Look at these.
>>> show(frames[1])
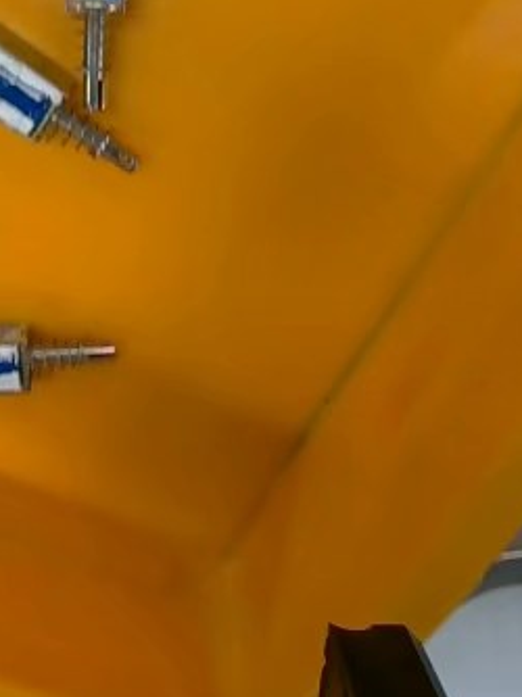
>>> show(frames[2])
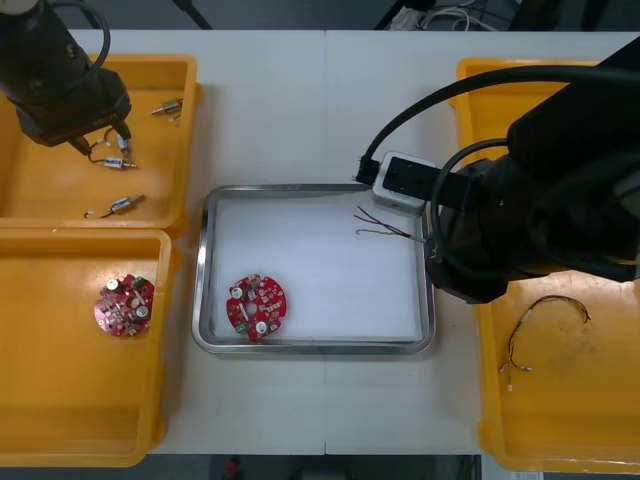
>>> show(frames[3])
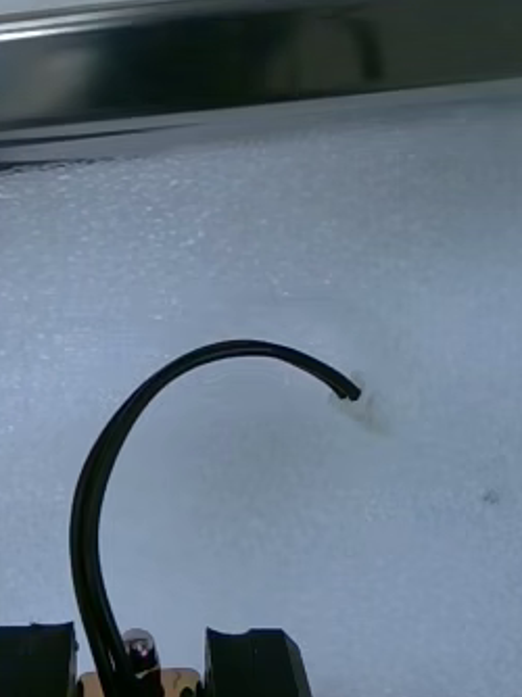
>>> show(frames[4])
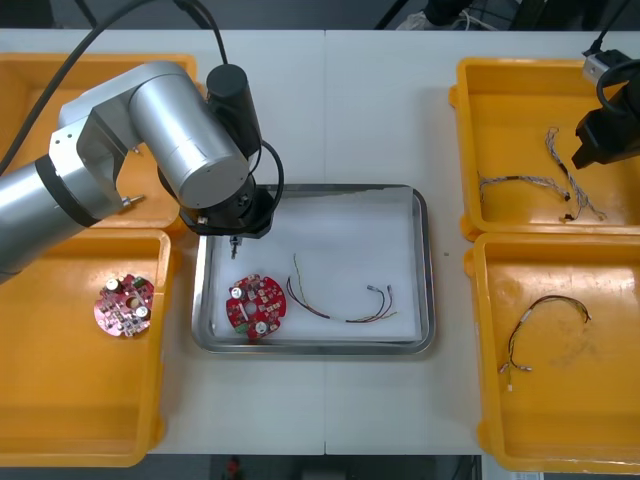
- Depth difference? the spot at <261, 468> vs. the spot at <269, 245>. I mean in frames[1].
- Looks like 1.4 inches.
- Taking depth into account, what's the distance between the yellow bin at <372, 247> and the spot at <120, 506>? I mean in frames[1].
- Roughly 4.4 inches in a straight line.
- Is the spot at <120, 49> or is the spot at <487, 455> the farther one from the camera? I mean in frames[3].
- The spot at <487, 455> is further.
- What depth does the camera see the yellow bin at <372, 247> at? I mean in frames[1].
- I'd estimate 8.9 inches.
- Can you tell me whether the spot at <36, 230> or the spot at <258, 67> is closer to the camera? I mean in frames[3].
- The spot at <258, 67> sits closer.
